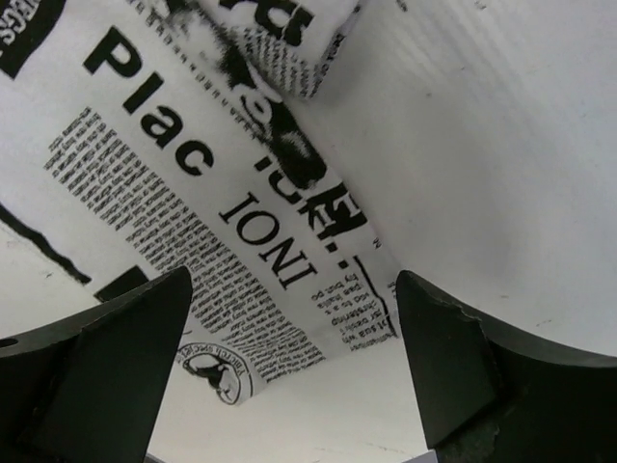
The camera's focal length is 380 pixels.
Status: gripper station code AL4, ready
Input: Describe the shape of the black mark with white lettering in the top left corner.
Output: Rounded, partly cut off
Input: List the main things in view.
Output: Printed white fabric or paper, pale surface, two dark gripper fingers
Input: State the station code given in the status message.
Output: The station code is AL4.
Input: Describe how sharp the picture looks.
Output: Slightly soft and grainy
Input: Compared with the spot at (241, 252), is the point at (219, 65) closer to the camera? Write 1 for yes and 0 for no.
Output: 1
